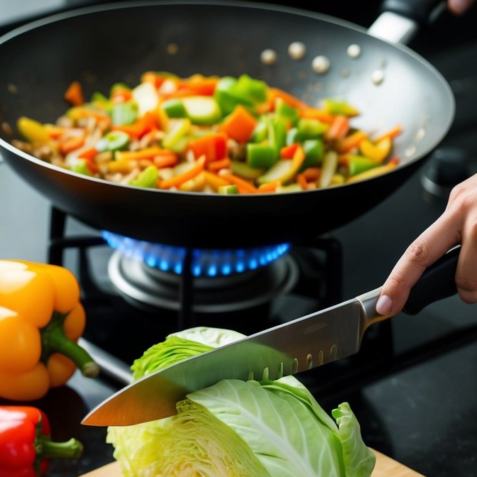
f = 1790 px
The camera is separated from the chef's knife @ (269, 353) by 103cm.
Along the camera's viewing axis, the yellow bell pepper @ (12, 328) is 111cm out.
The real-world distance between the yellow bell pepper @ (12, 328) and the chef's knife @ (269, 353) is approximately 18cm.
Seen from the camera, the wok @ (211, 52) lies at a depth of 144cm.
For the point at (108, 294) versus the green cabbage @ (248, 460), the deeper object is the point at (108, 294).
